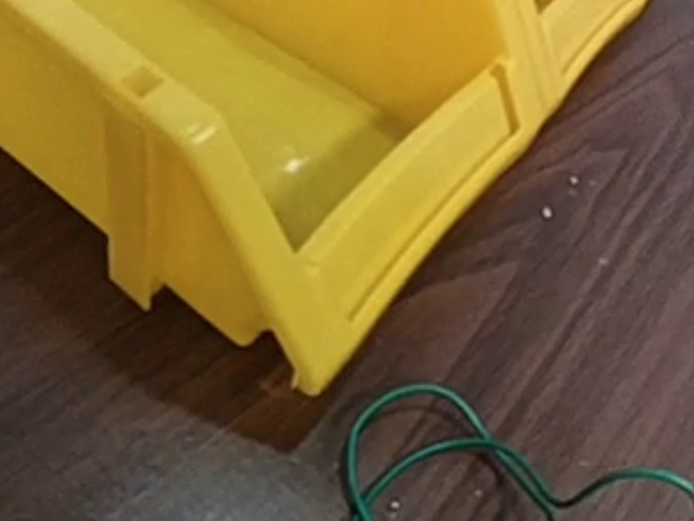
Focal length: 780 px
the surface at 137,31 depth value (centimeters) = 25.8
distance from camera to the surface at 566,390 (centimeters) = 21.5
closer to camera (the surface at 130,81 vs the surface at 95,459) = surface at 130,81
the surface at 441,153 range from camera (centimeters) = 19.9
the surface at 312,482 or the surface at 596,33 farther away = surface at 596,33
